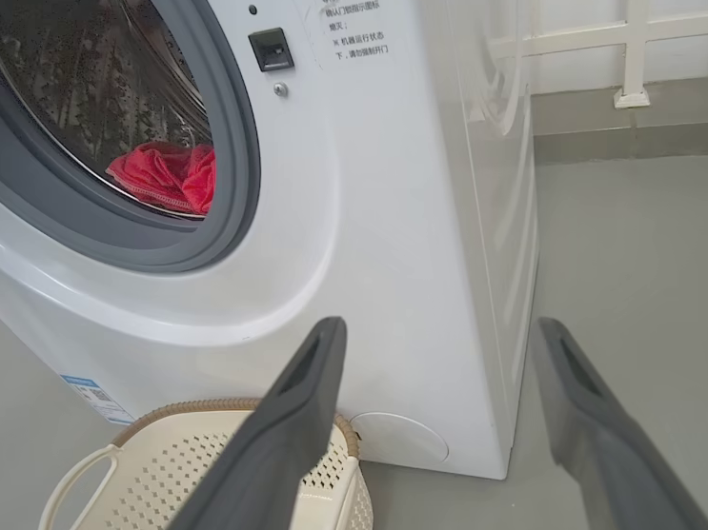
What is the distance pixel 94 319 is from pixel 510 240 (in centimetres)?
42.8

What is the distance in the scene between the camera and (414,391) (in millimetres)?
405

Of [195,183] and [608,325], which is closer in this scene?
[195,183]

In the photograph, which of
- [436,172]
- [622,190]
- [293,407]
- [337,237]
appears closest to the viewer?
[293,407]

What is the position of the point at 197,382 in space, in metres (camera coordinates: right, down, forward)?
(-0.166, 0.127, 0.536)

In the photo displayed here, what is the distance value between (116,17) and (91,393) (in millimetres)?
483

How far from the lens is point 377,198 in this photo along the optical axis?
284mm

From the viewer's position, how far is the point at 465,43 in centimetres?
27.0

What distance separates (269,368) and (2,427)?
0.61 metres

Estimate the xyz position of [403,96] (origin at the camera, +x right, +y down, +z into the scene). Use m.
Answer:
(0.026, -0.086, 0.236)

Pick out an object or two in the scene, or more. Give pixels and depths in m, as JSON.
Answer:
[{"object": "washing machine", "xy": [386, 226], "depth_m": 0.296}]

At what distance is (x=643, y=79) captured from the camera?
0.93 metres

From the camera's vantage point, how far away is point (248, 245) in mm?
388

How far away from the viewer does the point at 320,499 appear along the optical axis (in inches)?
20.52

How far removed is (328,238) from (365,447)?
286 millimetres

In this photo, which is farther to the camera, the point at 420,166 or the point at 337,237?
the point at 337,237

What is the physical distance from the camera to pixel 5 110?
46.5cm

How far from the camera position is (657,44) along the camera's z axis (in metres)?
0.88
